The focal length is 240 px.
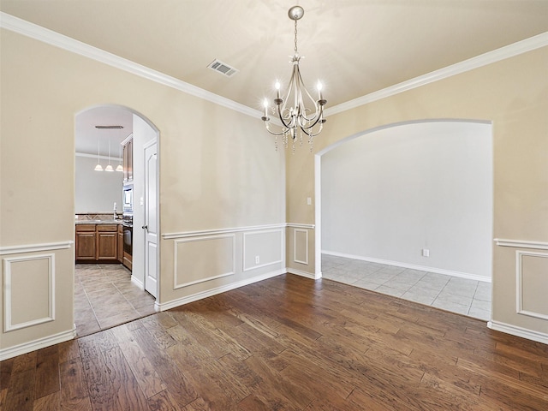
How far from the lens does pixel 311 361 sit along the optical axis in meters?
2.02

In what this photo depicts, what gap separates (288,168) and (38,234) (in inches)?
143

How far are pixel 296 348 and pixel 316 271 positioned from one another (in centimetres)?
209

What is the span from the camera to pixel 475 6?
1.94 metres

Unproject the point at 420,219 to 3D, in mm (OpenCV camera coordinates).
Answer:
(2979, 287, 4777)

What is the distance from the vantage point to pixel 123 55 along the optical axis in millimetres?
2551

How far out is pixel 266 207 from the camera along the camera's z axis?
4.27 m

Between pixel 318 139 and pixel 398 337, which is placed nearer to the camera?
pixel 398 337

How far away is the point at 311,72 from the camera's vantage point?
9.41ft

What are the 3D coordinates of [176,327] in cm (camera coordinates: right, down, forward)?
(-106, 133, 257)

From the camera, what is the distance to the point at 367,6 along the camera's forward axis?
1.93 meters

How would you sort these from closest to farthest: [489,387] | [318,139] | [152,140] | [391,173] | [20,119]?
1. [489,387]
2. [20,119]
3. [152,140]
4. [318,139]
5. [391,173]

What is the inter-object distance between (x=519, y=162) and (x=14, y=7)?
15.9 feet

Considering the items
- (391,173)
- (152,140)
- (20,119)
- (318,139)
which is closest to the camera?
(20,119)

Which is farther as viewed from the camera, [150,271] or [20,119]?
[150,271]

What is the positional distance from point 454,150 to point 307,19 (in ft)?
12.7

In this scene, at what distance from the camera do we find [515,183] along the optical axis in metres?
2.46

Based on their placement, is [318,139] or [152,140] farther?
[318,139]

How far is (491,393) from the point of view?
1676 millimetres

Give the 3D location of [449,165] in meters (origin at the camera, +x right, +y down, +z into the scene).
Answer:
(3.30, -0.75, 4.42)

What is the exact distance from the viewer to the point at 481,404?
1.59 metres

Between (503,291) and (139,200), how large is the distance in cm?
495

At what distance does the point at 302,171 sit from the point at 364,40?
2.33m
